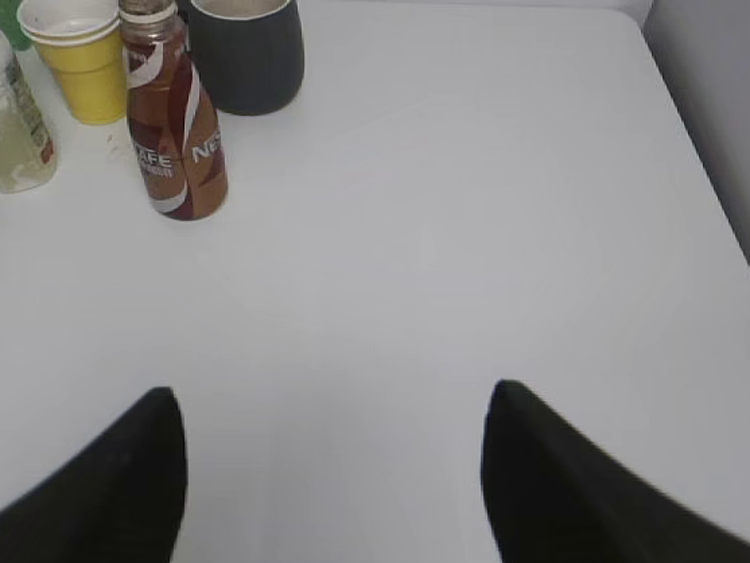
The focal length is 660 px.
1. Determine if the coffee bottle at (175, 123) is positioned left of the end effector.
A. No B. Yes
B
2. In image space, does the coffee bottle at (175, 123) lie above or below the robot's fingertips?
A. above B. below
A
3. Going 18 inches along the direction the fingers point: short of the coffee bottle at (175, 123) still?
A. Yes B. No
B
